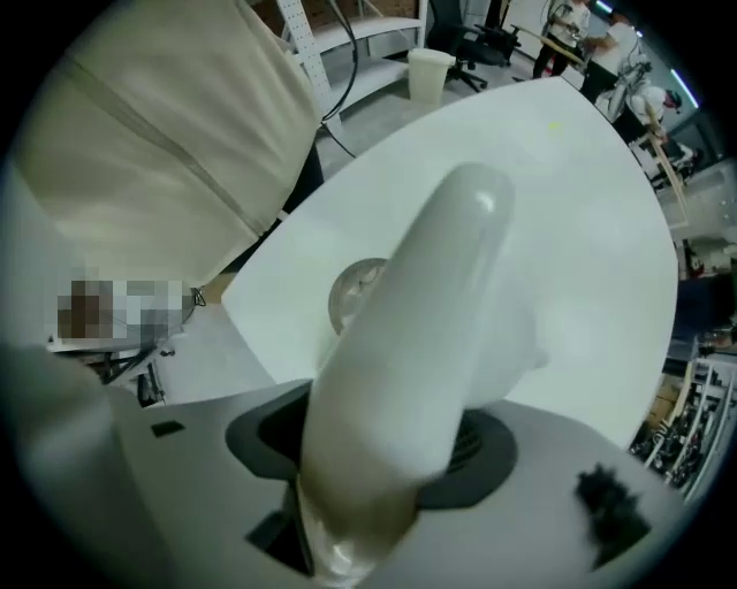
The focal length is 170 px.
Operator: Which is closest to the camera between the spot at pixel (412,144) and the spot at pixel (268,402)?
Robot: spot at pixel (268,402)
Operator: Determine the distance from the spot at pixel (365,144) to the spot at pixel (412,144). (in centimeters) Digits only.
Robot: 109.8
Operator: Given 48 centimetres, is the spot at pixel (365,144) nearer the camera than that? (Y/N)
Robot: N
